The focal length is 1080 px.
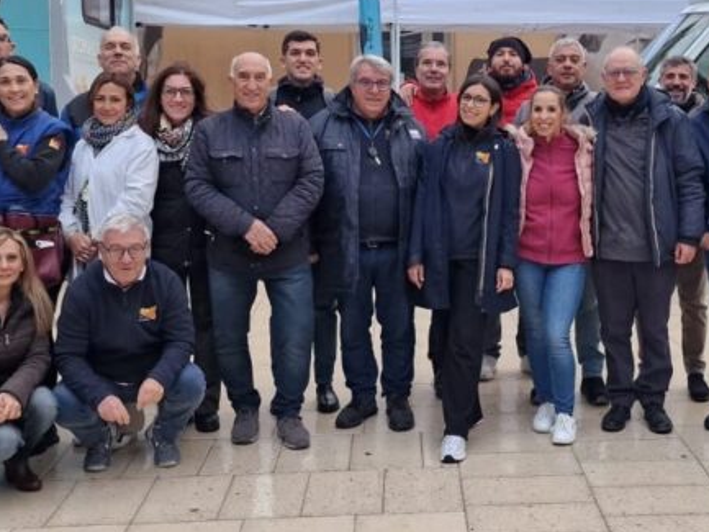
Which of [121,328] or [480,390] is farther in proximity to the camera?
[480,390]

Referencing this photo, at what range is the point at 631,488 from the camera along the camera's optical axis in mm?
4388

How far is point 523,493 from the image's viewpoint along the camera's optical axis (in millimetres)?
4376

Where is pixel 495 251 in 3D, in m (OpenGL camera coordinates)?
(0.62, 0.07, -4.76)

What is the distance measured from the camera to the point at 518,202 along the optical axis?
476 cm

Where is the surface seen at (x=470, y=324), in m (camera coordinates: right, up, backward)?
(0.52, -0.26, -4.85)

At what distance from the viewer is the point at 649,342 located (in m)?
4.99

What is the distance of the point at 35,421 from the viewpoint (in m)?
4.43

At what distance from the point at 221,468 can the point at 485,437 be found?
1.23 m

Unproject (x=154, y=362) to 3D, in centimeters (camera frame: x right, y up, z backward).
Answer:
(-85, -41, -466)

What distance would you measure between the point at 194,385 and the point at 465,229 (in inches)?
53.6

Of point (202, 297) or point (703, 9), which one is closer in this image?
point (202, 297)

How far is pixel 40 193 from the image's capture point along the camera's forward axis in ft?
15.6

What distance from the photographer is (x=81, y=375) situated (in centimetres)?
450

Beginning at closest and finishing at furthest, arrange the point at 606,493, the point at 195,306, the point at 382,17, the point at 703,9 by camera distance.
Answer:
the point at 606,493, the point at 195,306, the point at 703,9, the point at 382,17

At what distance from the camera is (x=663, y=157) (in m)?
4.76

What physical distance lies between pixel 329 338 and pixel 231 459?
84cm

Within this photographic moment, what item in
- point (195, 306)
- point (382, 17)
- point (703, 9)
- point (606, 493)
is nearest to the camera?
point (606, 493)

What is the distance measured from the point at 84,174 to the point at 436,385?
2088 mm

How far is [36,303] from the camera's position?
446cm

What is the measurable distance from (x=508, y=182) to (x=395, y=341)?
0.99 m

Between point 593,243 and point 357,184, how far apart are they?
43.4 inches
